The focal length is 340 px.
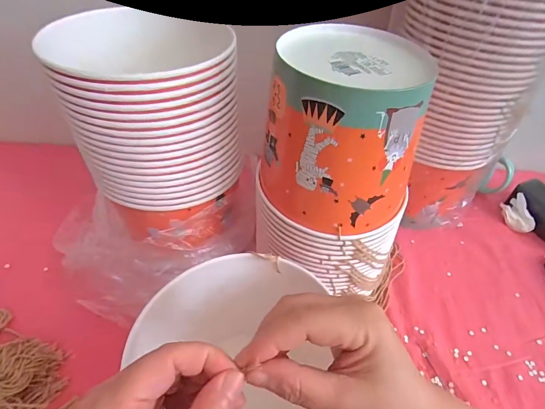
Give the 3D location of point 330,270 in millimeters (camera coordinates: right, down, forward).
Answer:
(60, 67, 342)

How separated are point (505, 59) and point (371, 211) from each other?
20.7 centimetres

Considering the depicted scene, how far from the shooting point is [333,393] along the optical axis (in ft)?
0.582

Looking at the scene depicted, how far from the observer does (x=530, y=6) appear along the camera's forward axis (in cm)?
28.1

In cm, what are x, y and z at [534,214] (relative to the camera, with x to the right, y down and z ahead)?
(41.7, 1.7, 50.7)

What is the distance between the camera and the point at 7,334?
0.400 meters

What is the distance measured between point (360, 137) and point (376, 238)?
117 mm

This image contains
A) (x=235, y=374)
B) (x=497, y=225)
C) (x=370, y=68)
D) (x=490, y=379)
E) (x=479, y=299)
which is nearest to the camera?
(x=235, y=374)

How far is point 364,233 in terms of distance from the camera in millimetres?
308

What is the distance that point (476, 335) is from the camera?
0.398 m

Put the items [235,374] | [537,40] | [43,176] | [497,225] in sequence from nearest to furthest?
[235,374] → [537,40] → [497,225] → [43,176]

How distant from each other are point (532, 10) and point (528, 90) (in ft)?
0.314

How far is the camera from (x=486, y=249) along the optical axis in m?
0.490

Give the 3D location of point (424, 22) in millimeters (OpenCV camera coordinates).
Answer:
(154, -184, 334)

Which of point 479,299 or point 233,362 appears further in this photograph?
point 479,299

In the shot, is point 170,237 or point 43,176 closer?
point 170,237

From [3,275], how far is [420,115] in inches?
20.20

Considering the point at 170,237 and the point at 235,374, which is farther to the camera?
the point at 170,237

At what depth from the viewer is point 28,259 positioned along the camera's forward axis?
1.539ft

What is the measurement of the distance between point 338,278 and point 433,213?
22.7 cm

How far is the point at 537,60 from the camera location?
0.324 m

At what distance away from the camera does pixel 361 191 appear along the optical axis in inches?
10.96

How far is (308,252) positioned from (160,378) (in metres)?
0.184
